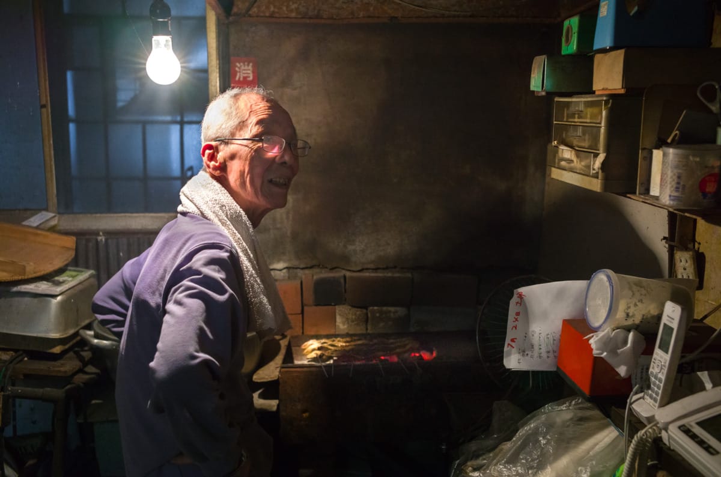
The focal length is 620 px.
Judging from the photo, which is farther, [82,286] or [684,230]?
[82,286]

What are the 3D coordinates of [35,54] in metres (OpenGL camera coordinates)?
(-2.14, 1.21, -4.09)

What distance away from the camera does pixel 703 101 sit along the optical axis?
81.6 inches

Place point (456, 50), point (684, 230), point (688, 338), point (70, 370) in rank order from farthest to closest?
point (456, 50), point (70, 370), point (684, 230), point (688, 338)

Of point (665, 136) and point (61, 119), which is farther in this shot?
point (61, 119)

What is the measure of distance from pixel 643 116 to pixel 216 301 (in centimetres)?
158

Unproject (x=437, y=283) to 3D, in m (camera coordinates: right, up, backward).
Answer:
(0.53, -0.31, -4.30)

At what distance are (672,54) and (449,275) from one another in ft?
7.88

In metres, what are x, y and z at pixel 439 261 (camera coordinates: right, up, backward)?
(0.55, -0.16, -4.31)

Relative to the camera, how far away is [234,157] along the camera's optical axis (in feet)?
6.61

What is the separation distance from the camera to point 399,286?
4.28 m

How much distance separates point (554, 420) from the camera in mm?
2283

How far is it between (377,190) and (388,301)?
2.52 ft

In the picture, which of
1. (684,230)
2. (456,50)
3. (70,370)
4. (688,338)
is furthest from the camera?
(456,50)

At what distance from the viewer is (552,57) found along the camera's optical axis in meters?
2.58

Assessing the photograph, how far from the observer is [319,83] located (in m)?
4.10

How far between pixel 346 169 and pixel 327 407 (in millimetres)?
1586

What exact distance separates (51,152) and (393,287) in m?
2.49

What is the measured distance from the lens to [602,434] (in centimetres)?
211

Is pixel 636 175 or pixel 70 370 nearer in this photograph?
pixel 636 175

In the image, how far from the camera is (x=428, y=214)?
4.25 meters

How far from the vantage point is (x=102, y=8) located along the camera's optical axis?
4234 mm

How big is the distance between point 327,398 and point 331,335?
85 cm
